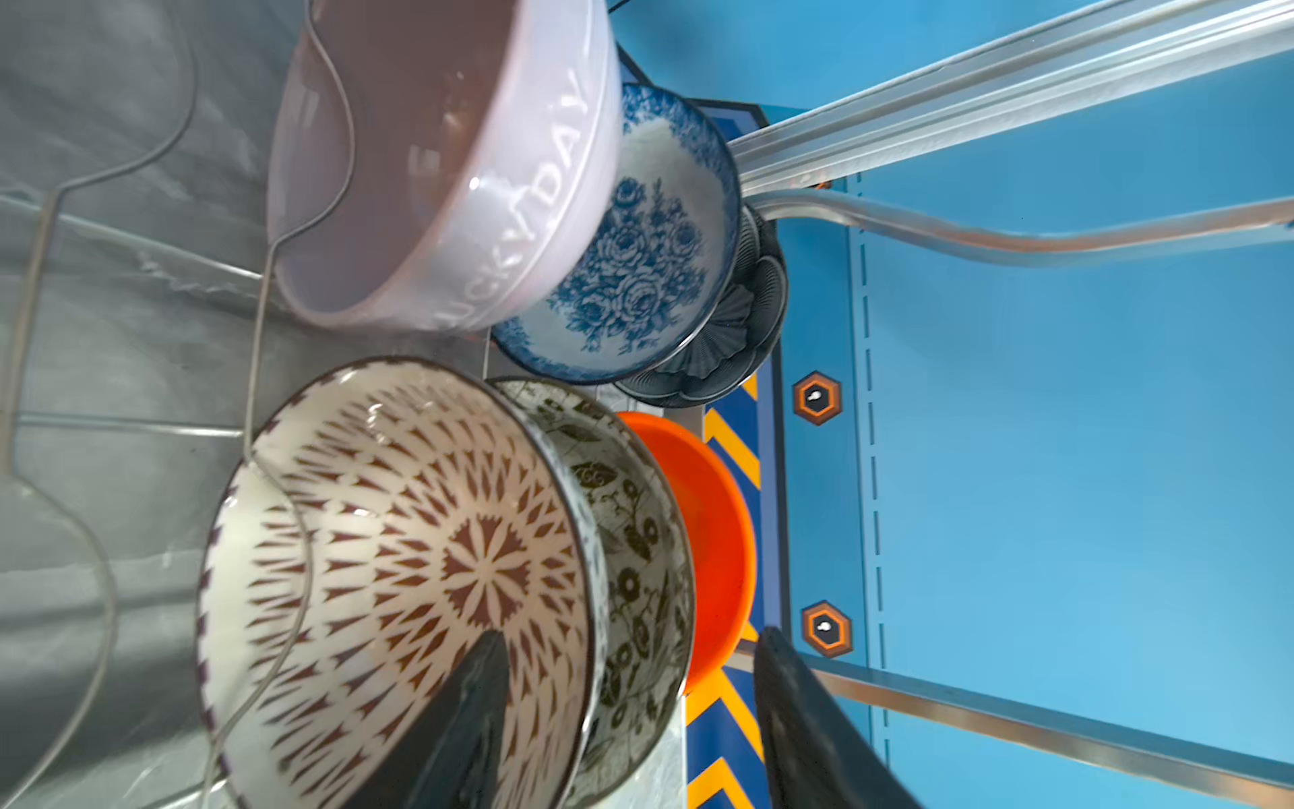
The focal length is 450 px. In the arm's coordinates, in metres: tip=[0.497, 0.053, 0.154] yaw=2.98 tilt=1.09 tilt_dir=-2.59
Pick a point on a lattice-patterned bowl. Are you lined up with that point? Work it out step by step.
Lattice-patterned bowl: pixel (419, 547)
Spot straight below the gripper: (415, 590)
Error right in the picture ≈ 0.000 m
Error up in the picture ≈ 0.012 m
Picture right, in the arm's axes = (cos(yaw), sin(yaw)) = (cos(2.98), sin(2.98)) = (-0.987, 0.161)
Picture up, in the arm's axes = (-sin(yaw), cos(yaw)) = (-0.161, -0.987)
Move = error right × picture right + error up × picture up = 0.000 × (-0.987, 0.161) + 0.012 × (-0.161, -0.987) = (-0.002, -0.012) m
Goal = tip + move = (0.497, 0.053) + (-0.002, -0.012) = (0.495, 0.041) m
Distance to move = √((-0.002)² + (-0.012)²) = 0.012 m
Lined up (within 0.02 m)? 0.012 < 0.02, so yes
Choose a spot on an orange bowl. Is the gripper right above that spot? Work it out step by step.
Orange bowl: pixel (716, 534)
Spot straight below the gripper: (415, 590)
Error right in the picture ≈ 0.102 m
Error up in the picture ≈ 0.010 m
Picture right, in the arm's axes = (cos(yaw), sin(yaw)) = (cos(2.98), sin(2.98)) = (-0.987, 0.161)
Picture up, in the arm's axes = (-sin(yaw), cos(yaw)) = (-0.161, -0.987)
Move = error right × picture right + error up × picture up = 0.102 × (-0.987, 0.161) + 0.010 × (-0.161, -0.987) = (-0.102, 0.007) m
Goal = tip + move = (0.497, 0.053) + (-0.102, 0.007) = (0.395, 0.060) m
Distance to move = √((-0.102)² + 0.007²) = 0.102 m
Lined up (within 0.02 m)? 0.102 ≥ 0.02, so no
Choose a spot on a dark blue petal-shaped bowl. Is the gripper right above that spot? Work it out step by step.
Dark blue petal-shaped bowl: pixel (743, 335)
Spot straight below the gripper: (415, 590)
Error right in the picture ≈ 0.171 m
Error up in the picture ≈ 0.112 m
Picture right, in the arm's axes = (cos(yaw), sin(yaw)) = (cos(2.98), sin(2.98)) = (-0.987, 0.161)
Picture up, in the arm's axes = (-sin(yaw), cos(yaw)) = (-0.161, -0.987)
Move = error right × picture right + error up × picture up = 0.171 × (-0.987, 0.161) + 0.112 × (-0.161, -0.987) = (-0.187, -0.083) m
Goal = tip + move = (0.497, 0.053) + (-0.187, -0.083) = (0.310, -0.030) m
Distance to move = √((-0.187)² + (-0.083)²) = 0.205 m
Lined up (within 0.02 m)? 0.205 ≥ 0.02, so no
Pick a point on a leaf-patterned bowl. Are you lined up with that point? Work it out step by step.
Leaf-patterned bowl: pixel (631, 547)
Spot straight below the gripper: (415, 590)
Error right in the picture ≈ 0.059 m
Error up in the picture ≈ 0.010 m
Picture right, in the arm's axes = (cos(yaw), sin(yaw)) = (cos(2.98), sin(2.98)) = (-0.987, 0.161)
Picture up, in the arm's axes = (-sin(yaw), cos(yaw)) = (-0.161, -0.987)
Move = error right × picture right + error up × picture up = 0.059 × (-0.987, 0.161) + 0.010 × (-0.161, -0.987) = (-0.060, 0.000) m
Goal = tip + move = (0.497, 0.053) + (-0.060, 0.000) = (0.437, 0.053) m
Distance to move = √((-0.060)² + 0.000²) = 0.060 m
Lined up (within 0.02 m)? 0.060 ≥ 0.02, so no
